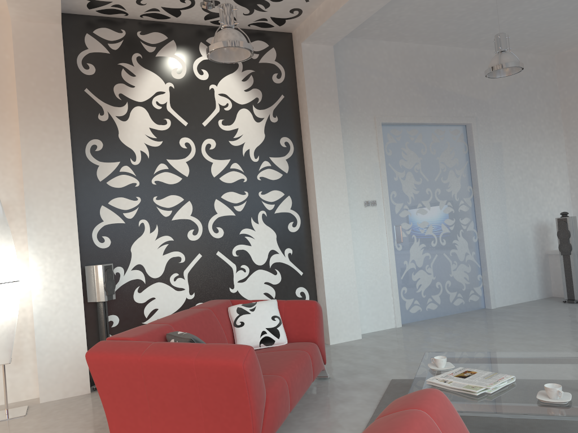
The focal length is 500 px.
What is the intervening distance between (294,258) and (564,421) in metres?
3.11

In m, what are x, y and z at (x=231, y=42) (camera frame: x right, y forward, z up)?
(-0.44, 3.84, 1.34)

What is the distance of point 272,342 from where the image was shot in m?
3.79

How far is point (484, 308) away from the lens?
262 inches

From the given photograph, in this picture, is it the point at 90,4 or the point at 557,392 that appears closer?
the point at 557,392

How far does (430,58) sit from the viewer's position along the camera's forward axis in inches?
255

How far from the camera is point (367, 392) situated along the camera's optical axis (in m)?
3.74

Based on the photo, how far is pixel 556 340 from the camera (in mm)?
4708

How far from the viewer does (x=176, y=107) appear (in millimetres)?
5084

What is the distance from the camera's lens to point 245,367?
2.45 m

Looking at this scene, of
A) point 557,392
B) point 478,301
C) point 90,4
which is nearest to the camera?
point 557,392

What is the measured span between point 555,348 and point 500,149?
10.6 ft

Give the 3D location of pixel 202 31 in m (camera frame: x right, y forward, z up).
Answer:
(-0.90, 5.25, 1.94)

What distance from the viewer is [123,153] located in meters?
4.84

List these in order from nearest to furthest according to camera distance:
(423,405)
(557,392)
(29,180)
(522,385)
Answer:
(423,405) < (557,392) < (522,385) < (29,180)

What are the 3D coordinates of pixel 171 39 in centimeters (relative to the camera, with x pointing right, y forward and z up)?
(-120, 511, 181)

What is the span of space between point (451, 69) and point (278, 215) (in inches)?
126

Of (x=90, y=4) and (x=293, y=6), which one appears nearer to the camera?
(x=90, y=4)

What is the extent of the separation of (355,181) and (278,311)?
241 cm

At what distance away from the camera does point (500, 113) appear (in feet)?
22.7

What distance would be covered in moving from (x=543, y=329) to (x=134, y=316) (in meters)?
4.13

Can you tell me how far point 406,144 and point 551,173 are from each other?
249cm
